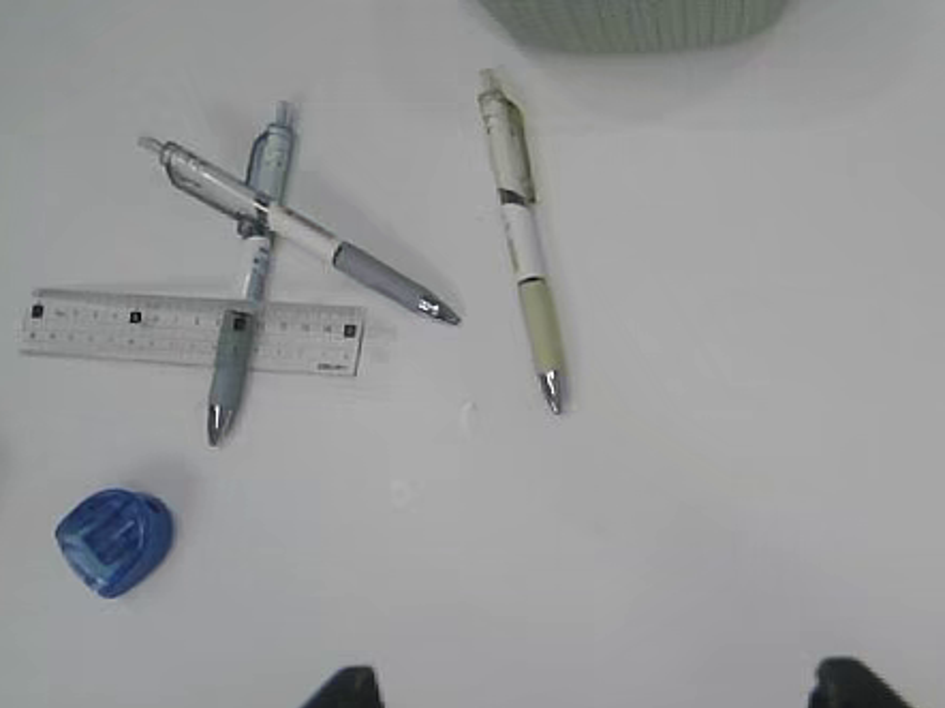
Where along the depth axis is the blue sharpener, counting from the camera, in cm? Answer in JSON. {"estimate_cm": 42.5}
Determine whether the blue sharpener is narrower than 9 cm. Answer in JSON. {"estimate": true}
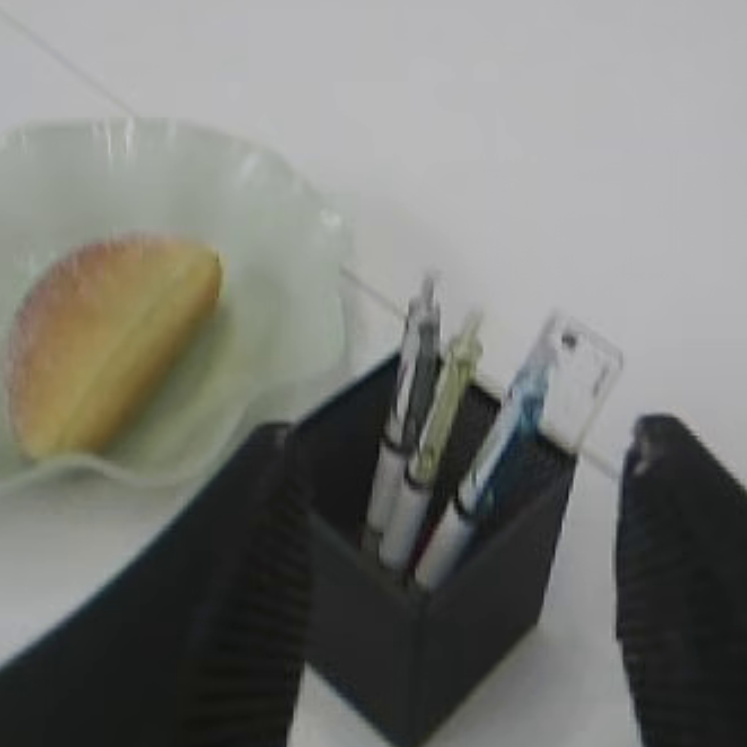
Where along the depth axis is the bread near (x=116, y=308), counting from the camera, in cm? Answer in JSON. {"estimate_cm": 44.3}
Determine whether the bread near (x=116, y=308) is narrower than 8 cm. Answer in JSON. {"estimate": true}
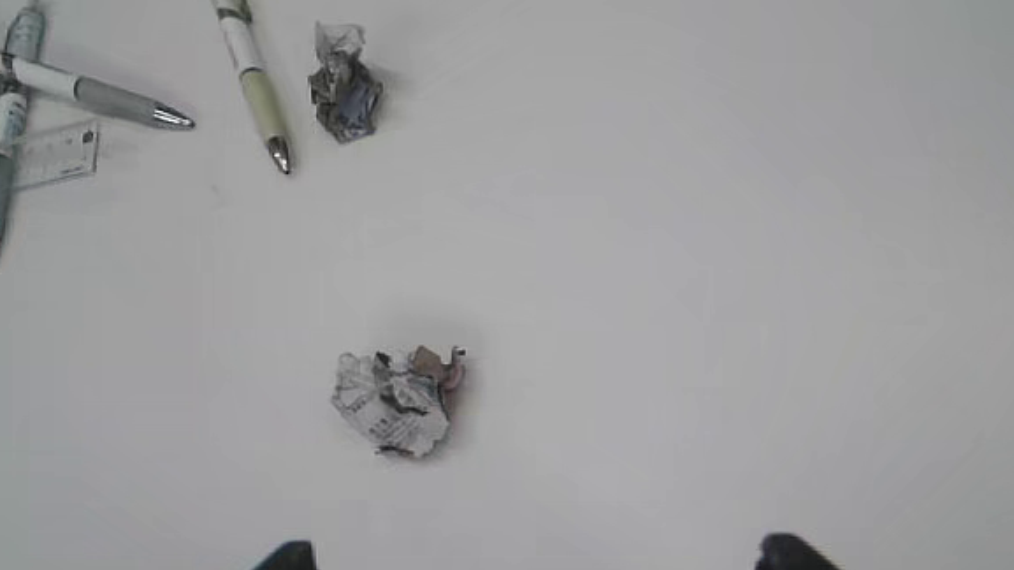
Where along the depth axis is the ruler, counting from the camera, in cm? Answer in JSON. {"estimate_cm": 38.7}
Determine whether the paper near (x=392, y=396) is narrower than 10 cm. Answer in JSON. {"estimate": true}
